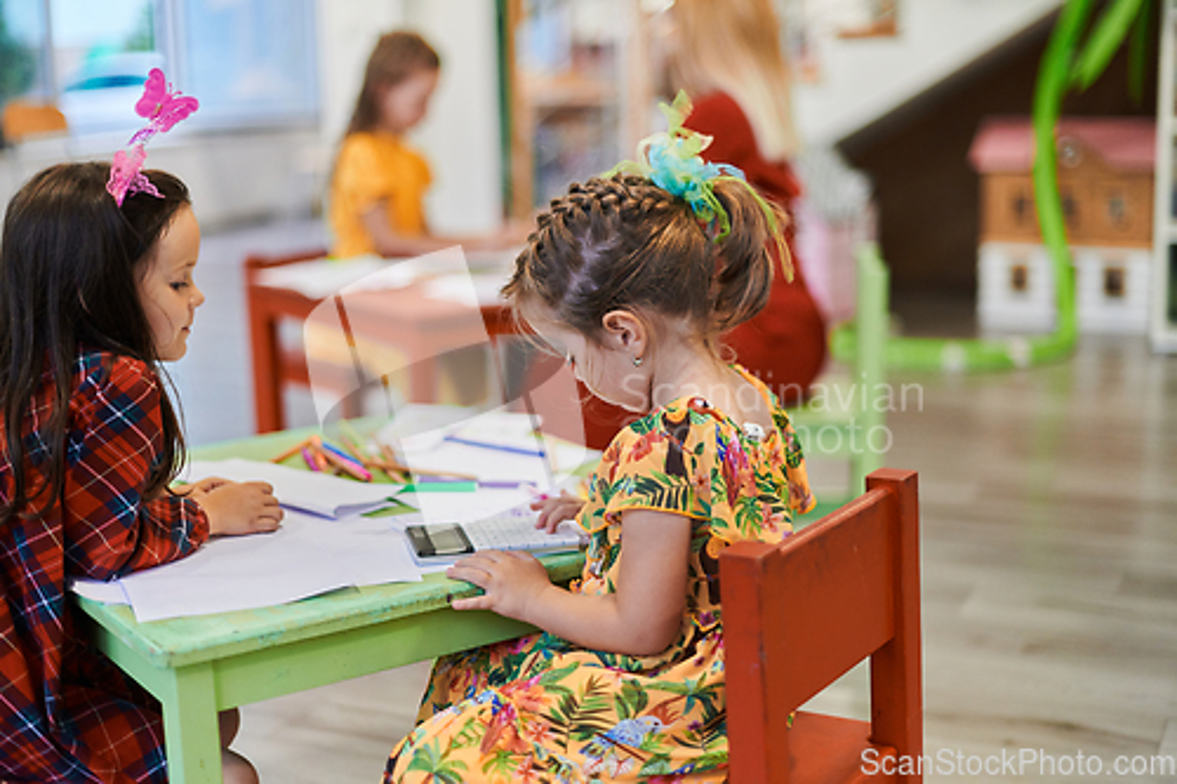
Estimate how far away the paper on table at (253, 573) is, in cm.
305.2
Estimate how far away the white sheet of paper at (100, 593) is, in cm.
300.6
